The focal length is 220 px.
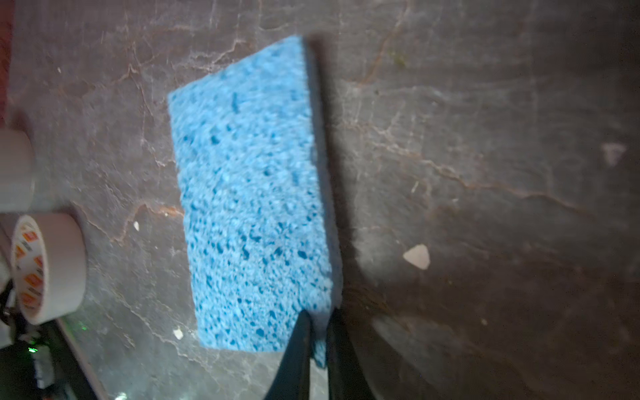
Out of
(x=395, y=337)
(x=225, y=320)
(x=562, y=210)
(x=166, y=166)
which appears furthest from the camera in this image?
(x=166, y=166)

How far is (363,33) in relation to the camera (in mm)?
91

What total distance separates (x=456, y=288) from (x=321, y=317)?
5.0 centimetres

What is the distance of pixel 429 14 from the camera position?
8.1 centimetres

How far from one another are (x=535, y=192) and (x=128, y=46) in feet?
0.82

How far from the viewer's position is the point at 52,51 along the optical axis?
0.23 m

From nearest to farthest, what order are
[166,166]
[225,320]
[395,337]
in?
[395,337]
[225,320]
[166,166]

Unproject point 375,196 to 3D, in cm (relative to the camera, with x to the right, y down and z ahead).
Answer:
(2.4, 0.1, 9.1)

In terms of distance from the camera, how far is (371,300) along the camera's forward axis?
9.3 centimetres

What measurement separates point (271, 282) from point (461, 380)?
7.7 centimetres

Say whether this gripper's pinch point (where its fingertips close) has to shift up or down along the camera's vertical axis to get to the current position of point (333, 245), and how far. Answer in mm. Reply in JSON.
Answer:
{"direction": "up", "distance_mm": 31}

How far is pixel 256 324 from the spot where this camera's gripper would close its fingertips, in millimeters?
27

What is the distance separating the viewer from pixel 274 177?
9.4cm

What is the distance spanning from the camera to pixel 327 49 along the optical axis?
0.322 ft

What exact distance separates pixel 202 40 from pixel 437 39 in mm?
126

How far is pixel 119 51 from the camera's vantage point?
0.17m

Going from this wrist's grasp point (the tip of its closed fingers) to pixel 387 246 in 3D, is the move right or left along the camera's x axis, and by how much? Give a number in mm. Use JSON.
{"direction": "right", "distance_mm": 30}

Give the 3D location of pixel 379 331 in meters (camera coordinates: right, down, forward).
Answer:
(0.026, 0.052, 0.091)

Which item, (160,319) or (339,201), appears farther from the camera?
(160,319)

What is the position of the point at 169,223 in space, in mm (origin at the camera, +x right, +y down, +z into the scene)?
(-97, 18, 150)

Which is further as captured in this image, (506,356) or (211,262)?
(211,262)

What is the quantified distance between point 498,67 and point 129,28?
0.754 feet

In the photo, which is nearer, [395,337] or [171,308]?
[395,337]

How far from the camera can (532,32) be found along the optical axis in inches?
2.72

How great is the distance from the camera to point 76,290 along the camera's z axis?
20.1 cm

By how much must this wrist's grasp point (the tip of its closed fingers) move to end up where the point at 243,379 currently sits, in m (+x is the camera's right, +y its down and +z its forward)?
(-0.039, 0.046, 0.030)

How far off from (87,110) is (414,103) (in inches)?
10.49
